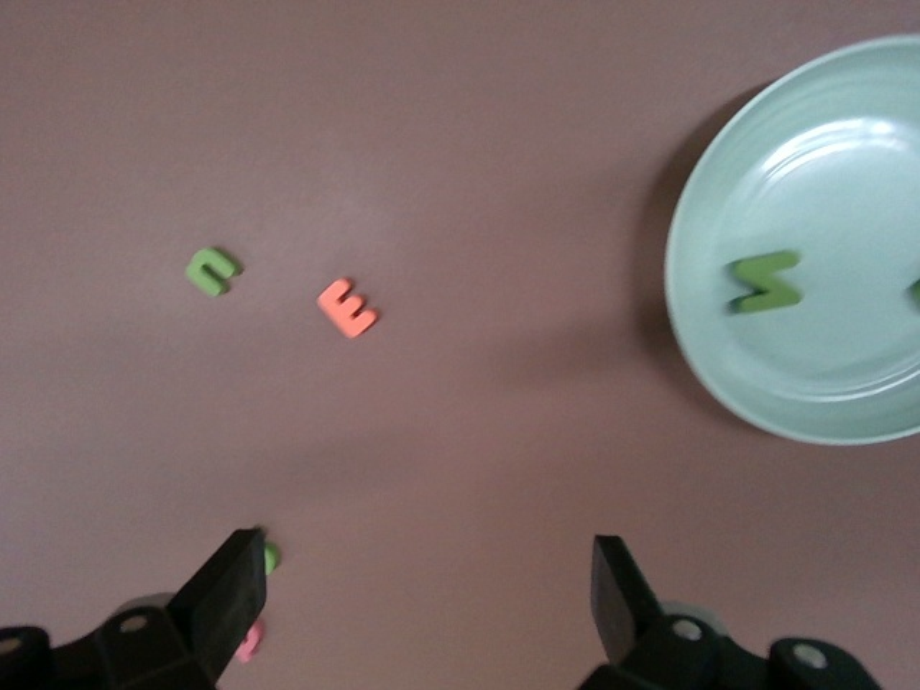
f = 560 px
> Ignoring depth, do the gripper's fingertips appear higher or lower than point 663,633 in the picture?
Higher
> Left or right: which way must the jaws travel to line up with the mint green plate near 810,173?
Right
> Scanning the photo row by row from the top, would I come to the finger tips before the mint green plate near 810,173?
No
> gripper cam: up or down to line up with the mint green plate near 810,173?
Up
